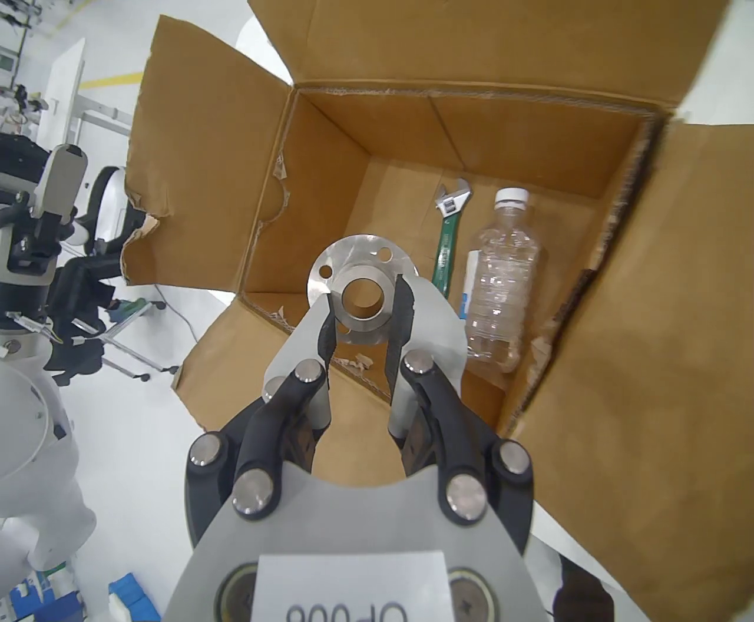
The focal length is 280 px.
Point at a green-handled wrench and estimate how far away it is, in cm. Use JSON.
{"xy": [451, 204], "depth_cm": 34.6}
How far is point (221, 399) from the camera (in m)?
0.277
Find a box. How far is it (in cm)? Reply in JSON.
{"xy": [250, 171], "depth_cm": 29.5}
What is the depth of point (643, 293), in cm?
13.2
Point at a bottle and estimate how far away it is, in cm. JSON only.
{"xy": [501, 264], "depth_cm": 27.4}
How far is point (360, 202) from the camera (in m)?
0.422
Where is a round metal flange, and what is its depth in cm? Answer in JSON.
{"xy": [365, 253], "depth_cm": 13.3}
